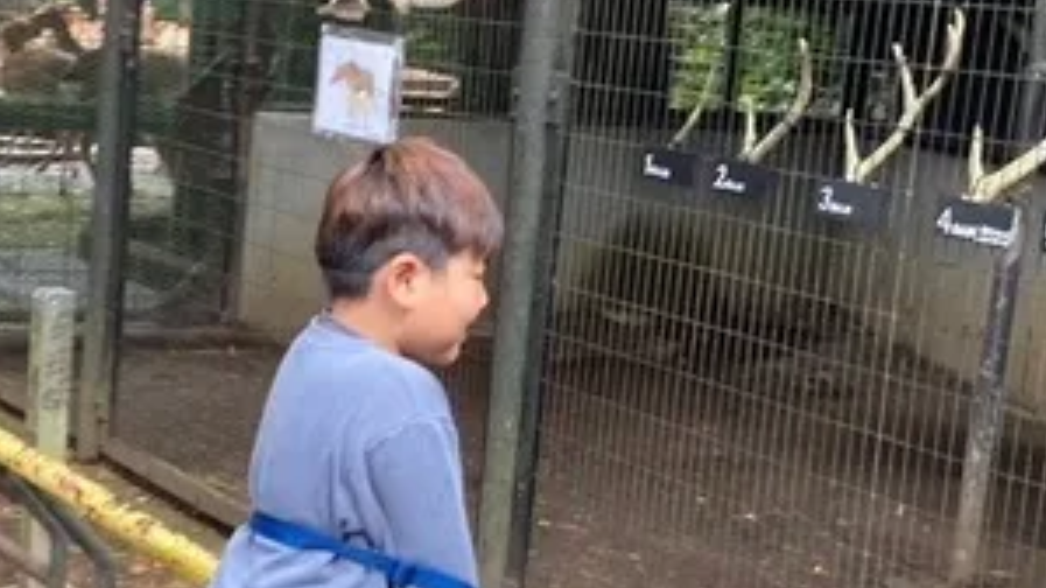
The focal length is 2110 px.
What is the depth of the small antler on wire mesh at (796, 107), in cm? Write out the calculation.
Endpoints: (817, 63), (736, 158)
Real size ≈ 35.8 cm
Size in pixels = √((817 - 736)² + (158 - 63)²) = 125 px
Distance = focal length × real size / size in pixels = 2110 × 35.8 / 125 = 604.3 cm
